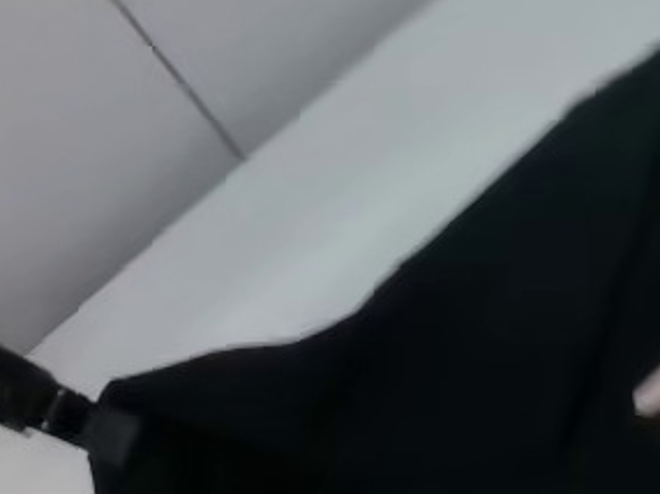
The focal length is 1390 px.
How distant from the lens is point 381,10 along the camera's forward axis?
3.005 ft

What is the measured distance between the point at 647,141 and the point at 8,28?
16.81 inches

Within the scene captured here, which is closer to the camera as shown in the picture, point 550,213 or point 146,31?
point 550,213

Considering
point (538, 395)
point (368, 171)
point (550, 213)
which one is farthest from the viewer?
point (368, 171)

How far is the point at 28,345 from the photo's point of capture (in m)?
0.89

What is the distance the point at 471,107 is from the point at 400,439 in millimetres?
243

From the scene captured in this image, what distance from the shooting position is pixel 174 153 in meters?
0.89

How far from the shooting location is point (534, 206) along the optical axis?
566 millimetres

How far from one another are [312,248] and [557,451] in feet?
0.83

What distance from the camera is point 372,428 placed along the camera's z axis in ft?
1.70

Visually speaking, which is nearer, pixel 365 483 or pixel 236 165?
pixel 365 483

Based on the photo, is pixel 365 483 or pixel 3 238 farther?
pixel 3 238

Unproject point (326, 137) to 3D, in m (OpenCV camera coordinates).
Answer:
(-0.002, -0.061, 0.781)

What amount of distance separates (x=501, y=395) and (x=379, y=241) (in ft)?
0.55

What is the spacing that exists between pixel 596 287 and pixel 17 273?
469 millimetres

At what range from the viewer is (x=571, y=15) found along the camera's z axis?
2.344 ft

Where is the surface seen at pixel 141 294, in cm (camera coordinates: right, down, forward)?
(-9.9, 2.5, 75.9)

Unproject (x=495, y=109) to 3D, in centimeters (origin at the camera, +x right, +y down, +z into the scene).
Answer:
(8.0, -6.7, 67.5)

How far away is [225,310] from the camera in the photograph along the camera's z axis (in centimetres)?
68.2

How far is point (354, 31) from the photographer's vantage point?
91.3 centimetres

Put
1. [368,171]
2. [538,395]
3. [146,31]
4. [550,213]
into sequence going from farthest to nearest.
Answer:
[146,31] > [368,171] > [550,213] > [538,395]

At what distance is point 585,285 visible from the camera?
504mm

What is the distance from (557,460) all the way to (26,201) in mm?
501
